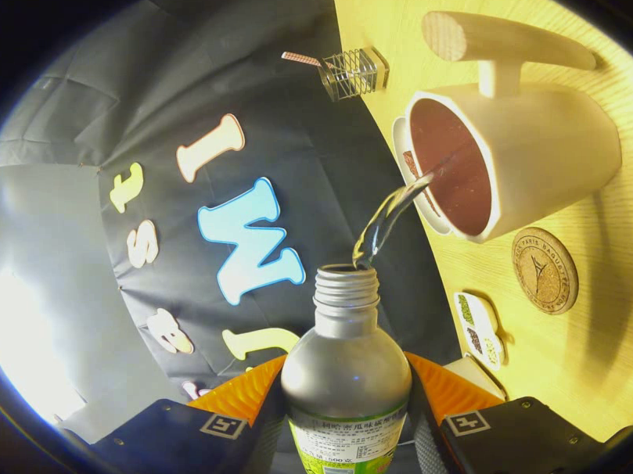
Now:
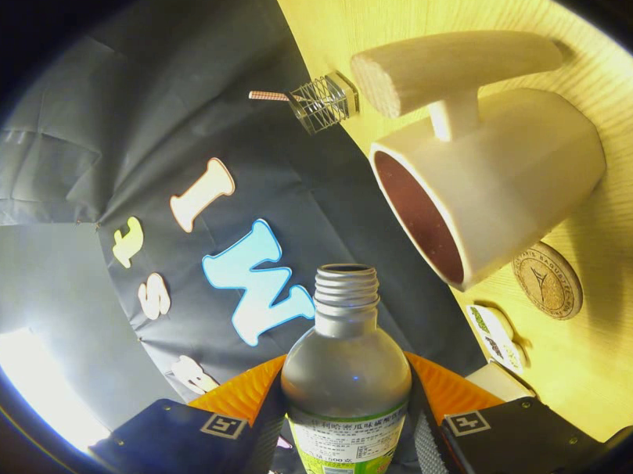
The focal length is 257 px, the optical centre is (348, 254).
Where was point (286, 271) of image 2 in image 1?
[281, 232]
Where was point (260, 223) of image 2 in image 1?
[263, 181]
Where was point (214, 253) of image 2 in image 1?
[211, 206]
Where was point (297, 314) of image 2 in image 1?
[284, 277]
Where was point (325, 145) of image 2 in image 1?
[342, 116]
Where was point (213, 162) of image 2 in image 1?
[227, 117]
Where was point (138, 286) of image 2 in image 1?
[129, 232]
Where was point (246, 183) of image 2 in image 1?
[256, 141]
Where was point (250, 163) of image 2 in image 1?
[265, 124]
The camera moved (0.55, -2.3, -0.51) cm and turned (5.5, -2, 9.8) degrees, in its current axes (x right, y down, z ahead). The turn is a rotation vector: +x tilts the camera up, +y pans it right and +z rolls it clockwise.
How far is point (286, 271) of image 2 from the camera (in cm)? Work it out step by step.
Same point in image 1: (281, 232)
Lens distortion: small
With the camera's turn undone = (281, 232) rotated by (-5.5, 2, -9.8) degrees = (290, 268)
Shift in x = 290 − 286 = 4 px, too small to triangulate
Depth by eye ≈ 68.7 cm
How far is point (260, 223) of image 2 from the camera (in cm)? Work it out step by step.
Same point in image 1: (263, 181)
Lens distortion: too large to triangulate
Depth by eye ≈ 69.6 cm
